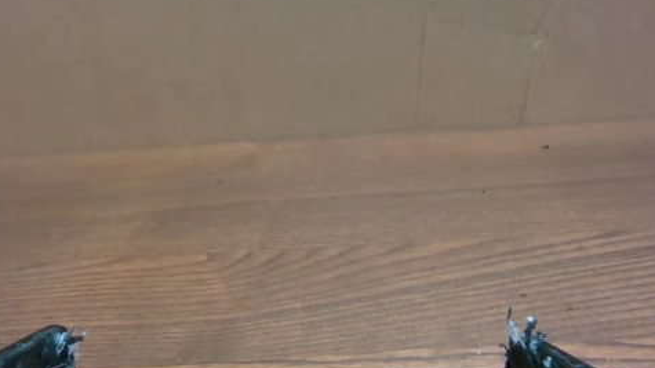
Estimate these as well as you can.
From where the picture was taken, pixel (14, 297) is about 35 centimetres away.
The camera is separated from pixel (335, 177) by 52 centimetres.
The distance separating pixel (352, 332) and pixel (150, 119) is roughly 43 centimetres.
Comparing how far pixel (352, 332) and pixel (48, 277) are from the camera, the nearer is pixel (352, 332).
